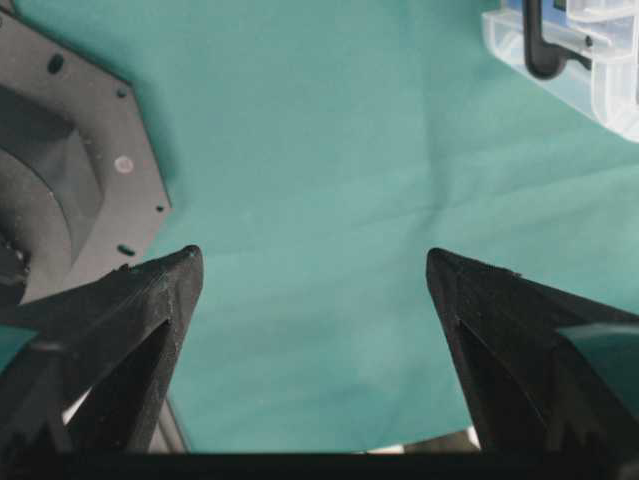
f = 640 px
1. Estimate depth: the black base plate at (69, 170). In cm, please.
40.1 centimetres
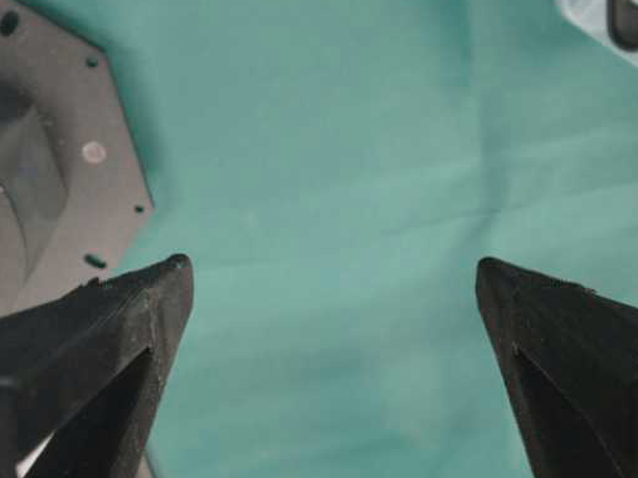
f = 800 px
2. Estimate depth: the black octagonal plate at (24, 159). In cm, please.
40.1 centimetres
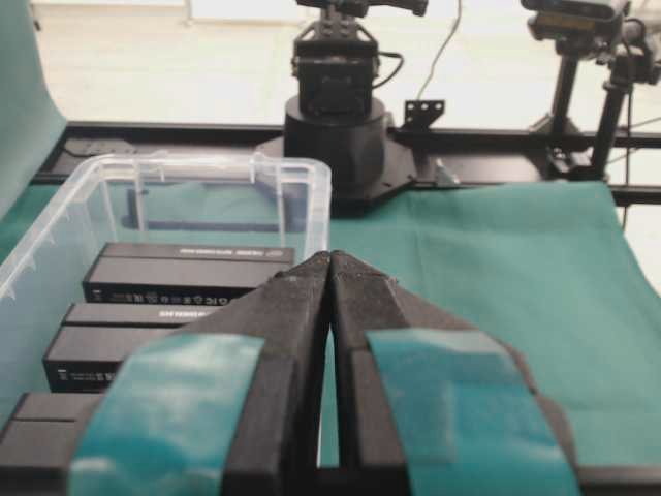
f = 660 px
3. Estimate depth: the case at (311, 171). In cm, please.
49.2 centimetres
